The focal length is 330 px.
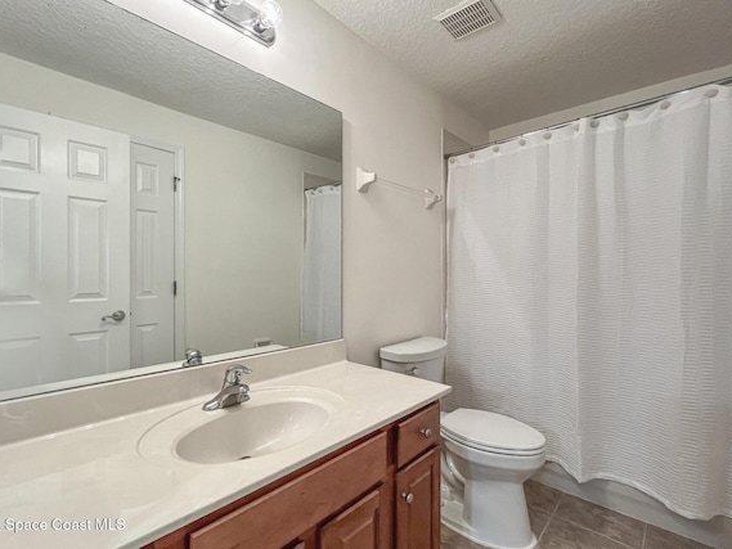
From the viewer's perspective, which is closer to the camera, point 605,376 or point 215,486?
point 215,486

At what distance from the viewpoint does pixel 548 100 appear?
2.17 m

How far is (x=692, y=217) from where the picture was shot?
4.56ft

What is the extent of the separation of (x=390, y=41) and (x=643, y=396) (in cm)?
207

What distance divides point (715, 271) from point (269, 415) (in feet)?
5.97

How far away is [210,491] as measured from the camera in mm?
564

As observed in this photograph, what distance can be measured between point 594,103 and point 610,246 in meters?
1.23

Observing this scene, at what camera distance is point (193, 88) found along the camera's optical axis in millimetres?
1055

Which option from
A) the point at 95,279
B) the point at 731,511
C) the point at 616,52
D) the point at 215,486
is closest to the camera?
the point at 215,486

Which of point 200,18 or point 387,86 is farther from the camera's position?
point 387,86

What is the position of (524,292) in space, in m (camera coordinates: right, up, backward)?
(0.90, -0.10, -1.85)

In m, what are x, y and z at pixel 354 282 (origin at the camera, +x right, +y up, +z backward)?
(-0.05, -0.04, -1.53)

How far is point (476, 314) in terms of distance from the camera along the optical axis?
6.62 ft

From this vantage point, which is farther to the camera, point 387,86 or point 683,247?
point 387,86

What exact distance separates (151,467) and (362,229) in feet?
3.85

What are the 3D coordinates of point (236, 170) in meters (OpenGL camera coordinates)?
(-0.46, 0.37, -1.16)

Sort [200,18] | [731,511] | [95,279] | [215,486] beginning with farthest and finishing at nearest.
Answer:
[731,511] > [200,18] > [95,279] > [215,486]

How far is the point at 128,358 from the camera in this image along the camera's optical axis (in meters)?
0.91

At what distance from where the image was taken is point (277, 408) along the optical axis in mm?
1013

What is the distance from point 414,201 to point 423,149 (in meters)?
0.33

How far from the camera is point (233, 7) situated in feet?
3.53

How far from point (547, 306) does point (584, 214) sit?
0.51 metres

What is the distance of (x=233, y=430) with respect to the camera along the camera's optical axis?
0.92m
